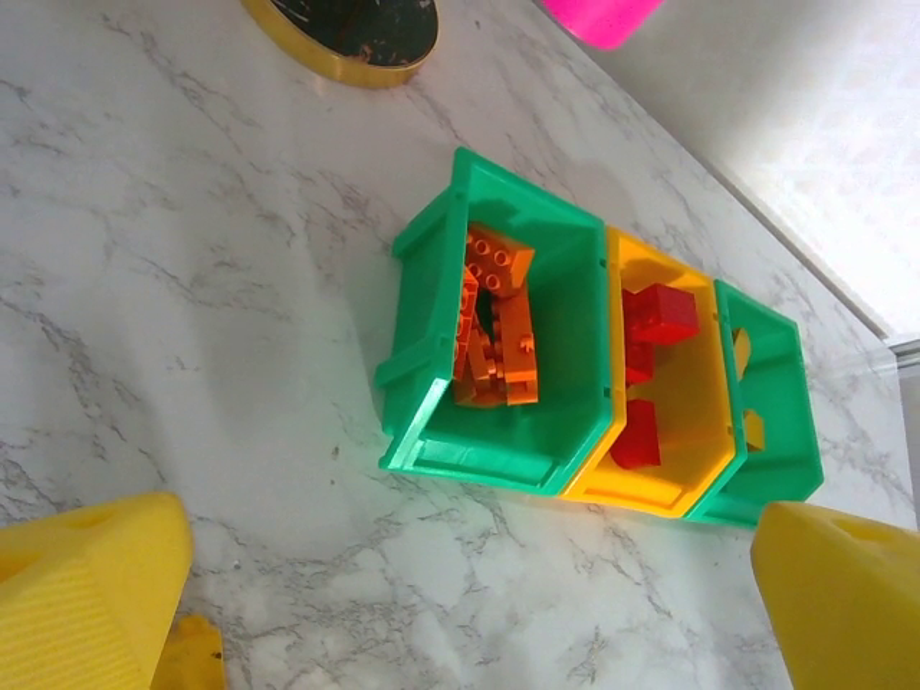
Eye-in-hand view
If a grasp were aimed at the exact centre of this view, on which side of the yellow-orange bin @ 687,387 would the gripper close, right or left?
Left
If the camera were level and pointing due south, would the yellow-orange bin @ 687,387 be toward the west or east?
West
